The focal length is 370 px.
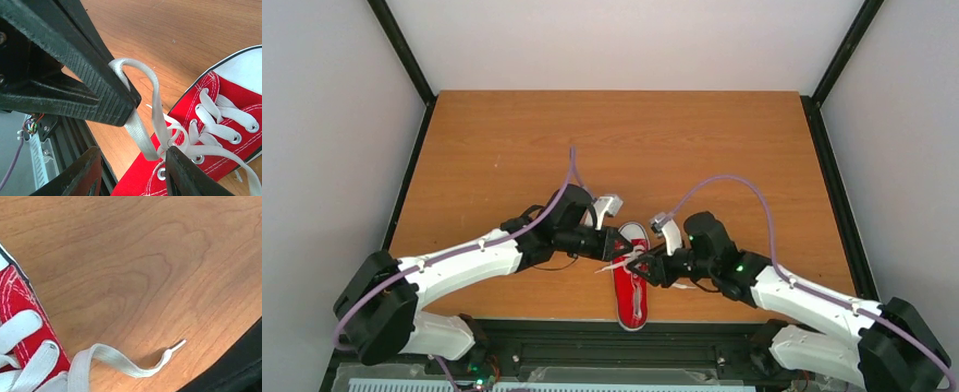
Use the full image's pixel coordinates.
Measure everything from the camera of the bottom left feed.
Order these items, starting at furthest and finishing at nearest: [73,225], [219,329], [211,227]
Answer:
[211,227]
[219,329]
[73,225]

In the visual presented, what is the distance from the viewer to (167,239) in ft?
0.997

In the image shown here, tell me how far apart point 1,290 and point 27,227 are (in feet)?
0.248

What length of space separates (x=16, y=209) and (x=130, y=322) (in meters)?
0.102

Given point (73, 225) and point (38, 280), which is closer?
point (38, 280)

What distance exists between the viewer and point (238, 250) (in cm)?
36.6

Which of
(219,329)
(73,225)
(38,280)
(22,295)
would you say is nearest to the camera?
(22,295)

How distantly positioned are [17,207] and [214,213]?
0.632ft

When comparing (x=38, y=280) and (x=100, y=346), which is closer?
(x=100, y=346)

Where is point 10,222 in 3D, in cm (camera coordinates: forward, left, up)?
(22.5, 6.8, 4.0)

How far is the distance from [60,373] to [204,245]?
21.1 centimetres

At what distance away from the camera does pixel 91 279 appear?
0.250 metres

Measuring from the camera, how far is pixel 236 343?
0.409 ft

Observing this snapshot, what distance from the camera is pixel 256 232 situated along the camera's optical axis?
0.396 meters

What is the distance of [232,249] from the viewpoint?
360 millimetres

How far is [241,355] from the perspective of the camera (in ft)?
0.396

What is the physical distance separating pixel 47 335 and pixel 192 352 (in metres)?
0.155

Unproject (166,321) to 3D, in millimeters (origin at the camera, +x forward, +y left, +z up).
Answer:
(286, -28, -21)

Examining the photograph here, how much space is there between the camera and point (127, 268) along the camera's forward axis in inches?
10.70

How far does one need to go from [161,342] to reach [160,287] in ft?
0.143

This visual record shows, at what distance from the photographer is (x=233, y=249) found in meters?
0.361

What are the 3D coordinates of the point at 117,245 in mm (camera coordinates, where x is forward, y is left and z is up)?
(271, 9, 34)

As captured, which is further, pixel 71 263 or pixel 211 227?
pixel 211 227
